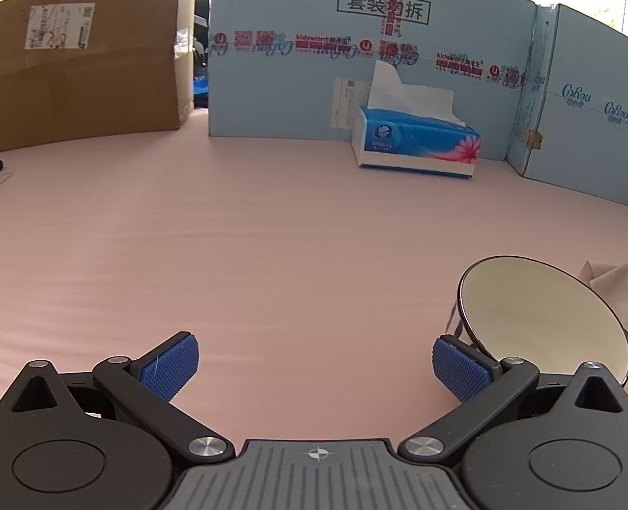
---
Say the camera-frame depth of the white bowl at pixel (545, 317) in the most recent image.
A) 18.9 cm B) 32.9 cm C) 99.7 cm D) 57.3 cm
A
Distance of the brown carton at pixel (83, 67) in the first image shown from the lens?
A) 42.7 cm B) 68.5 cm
A
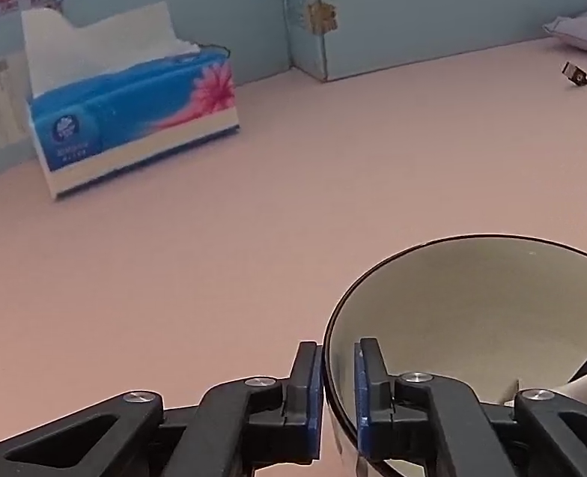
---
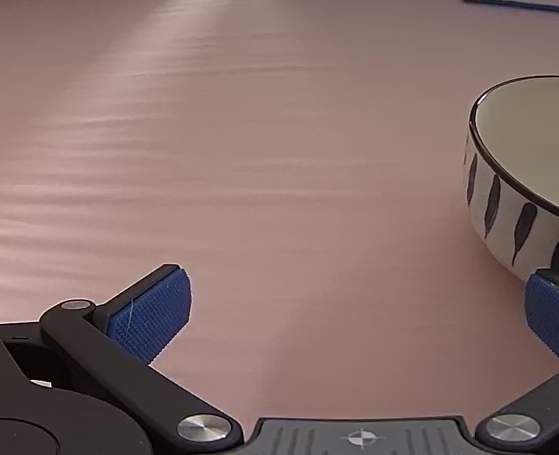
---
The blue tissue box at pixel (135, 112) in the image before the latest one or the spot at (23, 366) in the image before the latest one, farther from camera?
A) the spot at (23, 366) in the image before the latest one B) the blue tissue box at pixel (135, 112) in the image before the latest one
B
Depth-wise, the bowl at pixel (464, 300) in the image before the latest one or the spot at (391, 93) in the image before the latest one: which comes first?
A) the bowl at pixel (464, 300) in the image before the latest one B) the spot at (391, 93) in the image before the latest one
A
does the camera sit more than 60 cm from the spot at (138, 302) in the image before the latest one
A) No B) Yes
A
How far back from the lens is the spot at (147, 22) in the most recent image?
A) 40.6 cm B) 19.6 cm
A
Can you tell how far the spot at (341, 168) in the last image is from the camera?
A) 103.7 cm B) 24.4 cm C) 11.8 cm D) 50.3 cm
B
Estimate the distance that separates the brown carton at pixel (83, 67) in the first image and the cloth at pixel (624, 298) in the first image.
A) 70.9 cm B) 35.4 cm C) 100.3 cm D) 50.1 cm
A
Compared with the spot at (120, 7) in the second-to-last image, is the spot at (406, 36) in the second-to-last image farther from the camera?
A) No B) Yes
B
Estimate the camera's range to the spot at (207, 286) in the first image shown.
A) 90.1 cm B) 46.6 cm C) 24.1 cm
C
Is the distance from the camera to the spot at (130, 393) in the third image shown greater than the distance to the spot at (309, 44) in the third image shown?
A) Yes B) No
B
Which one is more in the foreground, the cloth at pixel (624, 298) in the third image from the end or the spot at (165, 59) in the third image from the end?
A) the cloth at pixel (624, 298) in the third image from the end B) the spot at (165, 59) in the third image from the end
A
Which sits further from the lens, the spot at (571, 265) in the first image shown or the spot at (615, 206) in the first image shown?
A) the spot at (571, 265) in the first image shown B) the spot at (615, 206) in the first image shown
B
